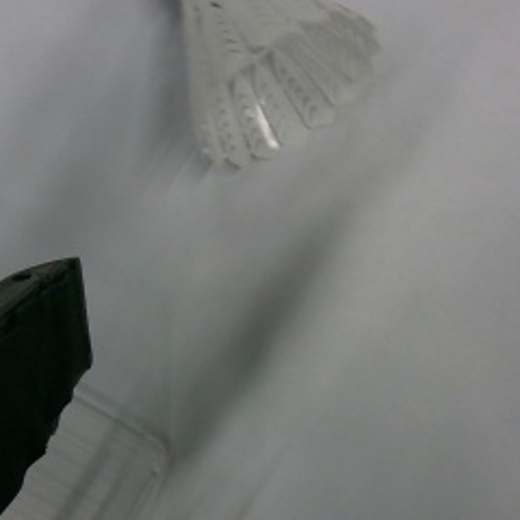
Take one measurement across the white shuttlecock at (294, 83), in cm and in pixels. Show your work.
Actual size ≈ 6.2 cm
Edges: (191, 83), (362, 83)
Size in pixels = 362 − 191 = 171 px
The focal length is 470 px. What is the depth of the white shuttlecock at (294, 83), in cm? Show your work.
Distance = focal length × actual size / size in pixels = 470 × 6.2 / 171 = 17.0 cm
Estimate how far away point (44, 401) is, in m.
0.077
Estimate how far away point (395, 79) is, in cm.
17.2
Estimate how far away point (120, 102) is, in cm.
17.0
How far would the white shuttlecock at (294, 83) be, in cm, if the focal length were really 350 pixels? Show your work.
Distance = focal length × actual size / size in pixels = 350 × 6.2 / 171 = 12.7 cm
